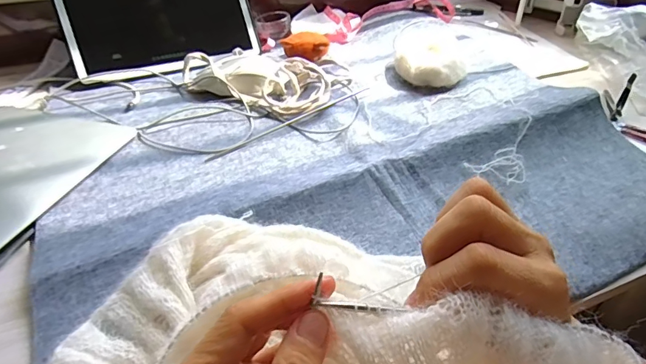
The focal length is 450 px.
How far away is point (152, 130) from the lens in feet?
1.760

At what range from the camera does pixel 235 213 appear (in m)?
0.413

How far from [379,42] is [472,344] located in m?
0.616

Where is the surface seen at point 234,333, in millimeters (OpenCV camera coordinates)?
(-35, 62, 190)

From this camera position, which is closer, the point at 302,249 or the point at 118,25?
the point at 302,249

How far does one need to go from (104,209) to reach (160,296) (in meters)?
0.176

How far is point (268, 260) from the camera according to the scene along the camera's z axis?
304mm

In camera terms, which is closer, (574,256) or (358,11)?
(574,256)

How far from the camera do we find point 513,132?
0.480 metres

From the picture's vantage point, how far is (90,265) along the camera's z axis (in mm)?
387

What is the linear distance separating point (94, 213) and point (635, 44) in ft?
2.296

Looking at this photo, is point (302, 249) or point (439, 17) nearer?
point (302, 249)

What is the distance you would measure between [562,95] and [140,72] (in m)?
0.555

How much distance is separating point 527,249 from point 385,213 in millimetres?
232

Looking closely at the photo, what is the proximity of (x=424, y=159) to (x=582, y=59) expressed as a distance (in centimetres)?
41.7

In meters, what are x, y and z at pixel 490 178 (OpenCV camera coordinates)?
(0.177, -0.004, 0.452)

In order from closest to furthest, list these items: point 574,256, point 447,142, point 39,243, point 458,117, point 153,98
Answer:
point 574,256, point 39,243, point 447,142, point 458,117, point 153,98

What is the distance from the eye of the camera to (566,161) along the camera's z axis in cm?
47.3

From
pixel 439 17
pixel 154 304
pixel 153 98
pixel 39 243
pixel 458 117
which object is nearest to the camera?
pixel 154 304

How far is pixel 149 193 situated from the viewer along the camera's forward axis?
0.463m

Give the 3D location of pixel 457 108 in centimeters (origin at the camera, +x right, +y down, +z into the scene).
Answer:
(17.6, -9.5, 56.3)

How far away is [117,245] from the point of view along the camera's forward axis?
0.400 metres

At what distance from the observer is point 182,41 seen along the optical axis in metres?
0.663
